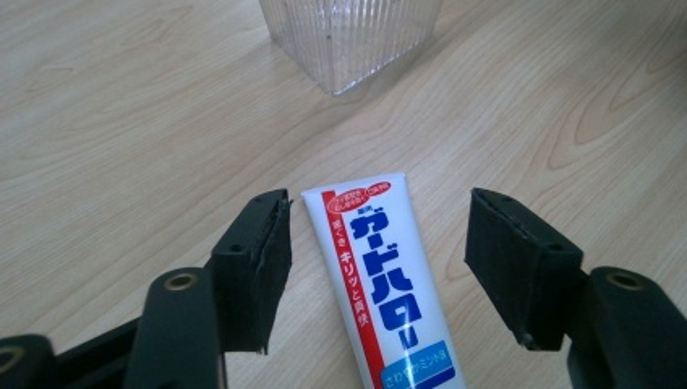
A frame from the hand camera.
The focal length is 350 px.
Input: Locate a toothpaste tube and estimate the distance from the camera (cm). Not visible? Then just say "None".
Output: <381, 284>, 16 centimeters
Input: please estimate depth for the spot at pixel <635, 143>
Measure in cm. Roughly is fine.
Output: 22
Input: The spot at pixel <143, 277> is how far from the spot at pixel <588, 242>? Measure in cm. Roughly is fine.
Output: 25
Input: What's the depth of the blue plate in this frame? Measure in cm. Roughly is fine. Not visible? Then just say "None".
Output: None
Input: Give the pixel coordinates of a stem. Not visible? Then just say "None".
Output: None
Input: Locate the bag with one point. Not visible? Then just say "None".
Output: None
